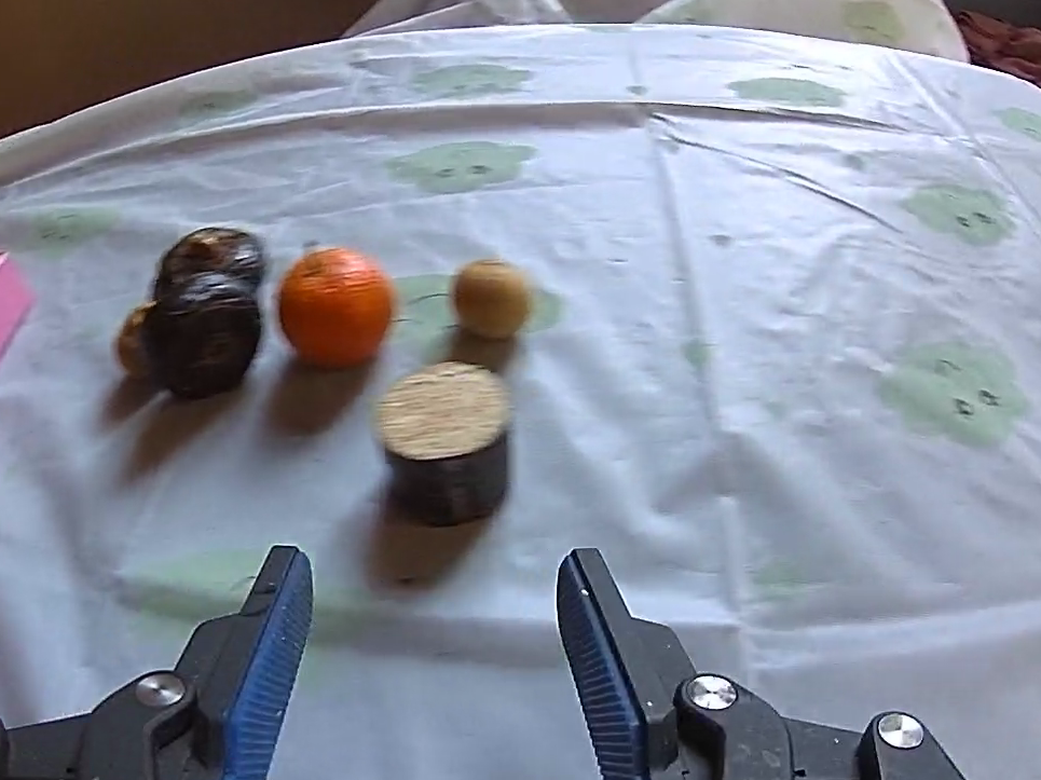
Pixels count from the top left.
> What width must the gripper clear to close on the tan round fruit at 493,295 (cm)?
Around 2.6 centimetres
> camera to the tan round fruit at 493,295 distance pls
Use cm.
Around 20.4 centimetres
